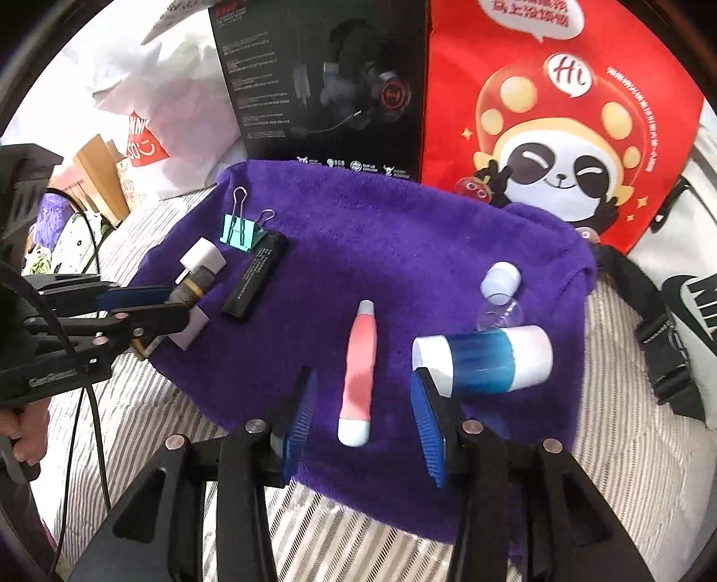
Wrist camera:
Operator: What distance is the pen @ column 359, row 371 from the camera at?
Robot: 5.9 in
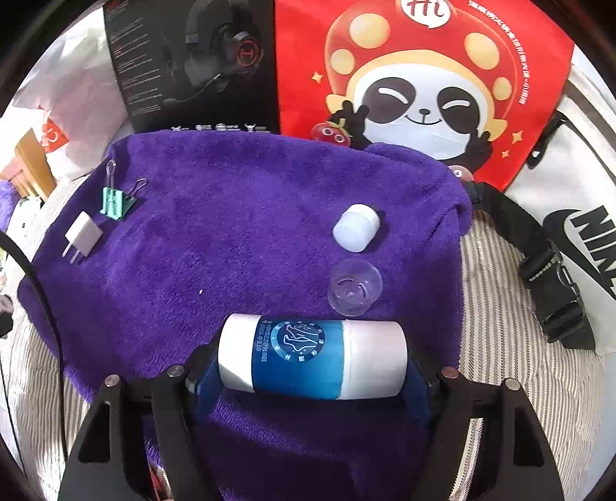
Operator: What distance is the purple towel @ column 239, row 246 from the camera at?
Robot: 5.8 in
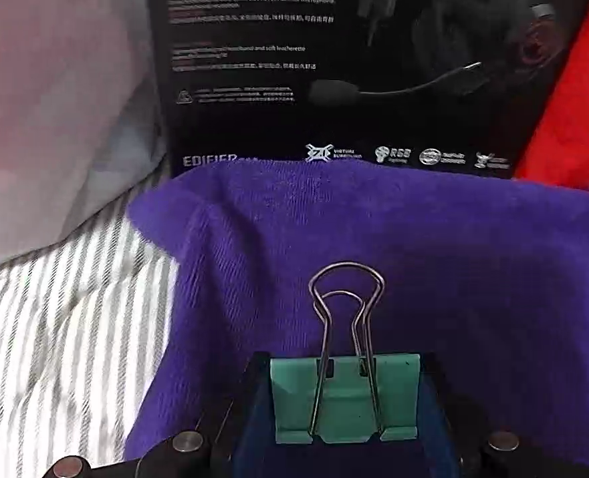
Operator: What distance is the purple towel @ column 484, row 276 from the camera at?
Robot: 7.1 in
